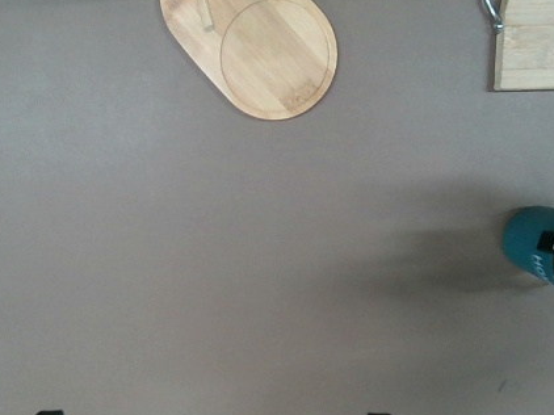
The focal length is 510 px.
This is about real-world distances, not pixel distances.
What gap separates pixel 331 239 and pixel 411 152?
0.14 meters

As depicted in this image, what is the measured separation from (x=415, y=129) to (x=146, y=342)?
408 millimetres

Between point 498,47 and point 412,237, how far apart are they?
22.6 centimetres

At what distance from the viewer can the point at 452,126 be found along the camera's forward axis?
0.60 m

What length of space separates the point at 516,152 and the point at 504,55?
0.361 ft

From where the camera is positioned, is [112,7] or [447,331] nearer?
[112,7]

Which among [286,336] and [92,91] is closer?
[92,91]

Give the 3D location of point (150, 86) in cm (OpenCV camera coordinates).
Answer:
(-14.4, -13.7, 58.1)

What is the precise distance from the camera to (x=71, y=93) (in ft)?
1.90

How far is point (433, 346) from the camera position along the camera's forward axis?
0.63m

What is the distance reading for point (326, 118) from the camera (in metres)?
0.59

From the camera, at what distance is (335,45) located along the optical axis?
578 millimetres

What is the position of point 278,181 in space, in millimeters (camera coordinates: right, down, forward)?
(2, -29, 599)

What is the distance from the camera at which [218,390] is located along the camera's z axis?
620 millimetres

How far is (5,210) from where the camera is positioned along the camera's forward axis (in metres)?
0.59

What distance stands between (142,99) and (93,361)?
32.5 centimetres

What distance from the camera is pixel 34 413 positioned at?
61.1cm

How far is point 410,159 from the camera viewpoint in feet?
1.98

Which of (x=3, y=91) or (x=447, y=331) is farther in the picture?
(x=447, y=331)

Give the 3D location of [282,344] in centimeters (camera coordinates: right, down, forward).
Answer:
(0.7, 16.9, 61.8)

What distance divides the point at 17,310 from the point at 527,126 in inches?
25.30
